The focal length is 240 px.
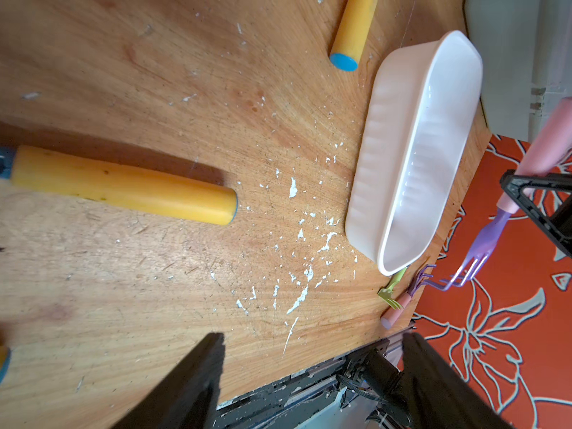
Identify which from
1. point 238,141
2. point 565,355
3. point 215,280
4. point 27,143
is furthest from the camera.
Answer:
point 565,355

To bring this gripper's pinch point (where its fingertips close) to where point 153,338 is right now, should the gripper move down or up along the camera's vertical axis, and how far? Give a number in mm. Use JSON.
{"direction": "down", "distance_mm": 39}

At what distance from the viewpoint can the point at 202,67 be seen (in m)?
0.15

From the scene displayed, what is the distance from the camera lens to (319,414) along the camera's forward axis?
1.501ft

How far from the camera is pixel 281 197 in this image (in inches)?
8.80

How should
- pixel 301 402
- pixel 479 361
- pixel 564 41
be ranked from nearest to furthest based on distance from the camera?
pixel 564 41 < pixel 301 402 < pixel 479 361

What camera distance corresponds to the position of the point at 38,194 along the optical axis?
130mm

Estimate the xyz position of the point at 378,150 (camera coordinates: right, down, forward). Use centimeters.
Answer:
(9.6, -6.2, 23.6)

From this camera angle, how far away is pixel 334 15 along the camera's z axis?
19.2 cm

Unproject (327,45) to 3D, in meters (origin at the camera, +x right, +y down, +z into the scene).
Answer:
(0.036, -0.134, 0.197)

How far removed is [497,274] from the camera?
1.987ft

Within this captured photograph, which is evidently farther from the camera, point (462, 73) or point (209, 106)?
point (462, 73)

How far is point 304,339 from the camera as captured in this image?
0.33m

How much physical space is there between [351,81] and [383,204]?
0.12 meters

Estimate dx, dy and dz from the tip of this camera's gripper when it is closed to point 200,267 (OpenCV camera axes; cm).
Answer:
(-7.6, -0.9, 10.1)

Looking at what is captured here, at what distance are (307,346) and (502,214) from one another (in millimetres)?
286

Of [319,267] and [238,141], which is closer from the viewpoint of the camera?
[238,141]

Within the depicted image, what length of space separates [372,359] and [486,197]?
1.758 ft

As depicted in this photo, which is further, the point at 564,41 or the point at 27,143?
the point at 564,41

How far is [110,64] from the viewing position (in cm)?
12.7

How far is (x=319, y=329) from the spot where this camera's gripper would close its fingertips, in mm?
281

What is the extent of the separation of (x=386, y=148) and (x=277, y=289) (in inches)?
6.99

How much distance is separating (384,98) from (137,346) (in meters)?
0.28

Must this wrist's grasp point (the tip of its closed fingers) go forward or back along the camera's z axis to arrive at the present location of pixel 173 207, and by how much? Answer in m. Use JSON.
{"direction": "forward", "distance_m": 0.053}

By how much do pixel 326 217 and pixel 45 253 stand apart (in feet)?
0.72

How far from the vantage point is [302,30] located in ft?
0.59

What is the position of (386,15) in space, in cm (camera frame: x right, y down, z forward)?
(10.0, -18.6, 22.5)
